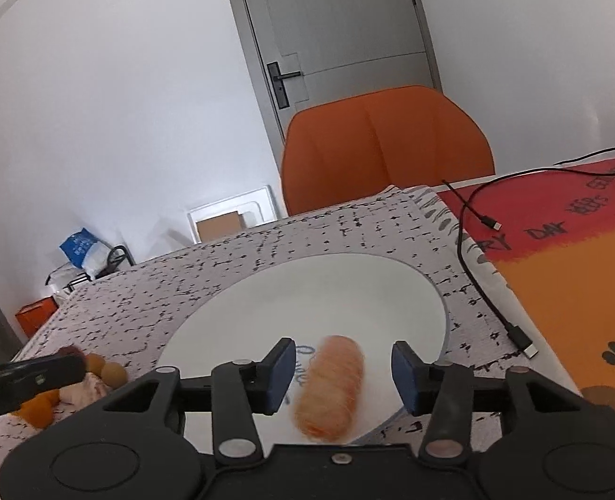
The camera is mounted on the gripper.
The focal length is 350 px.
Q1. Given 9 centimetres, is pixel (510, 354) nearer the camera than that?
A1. nope

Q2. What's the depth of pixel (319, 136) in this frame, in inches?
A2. Approximately 29.5 inches.

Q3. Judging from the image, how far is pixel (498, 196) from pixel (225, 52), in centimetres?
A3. It comes to 153.5 centimetres.

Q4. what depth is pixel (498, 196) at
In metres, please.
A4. That's 0.428 metres.

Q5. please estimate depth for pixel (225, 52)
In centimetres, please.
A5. Roughly 148.9 centimetres from the viewpoint.

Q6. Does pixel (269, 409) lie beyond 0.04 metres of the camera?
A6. yep

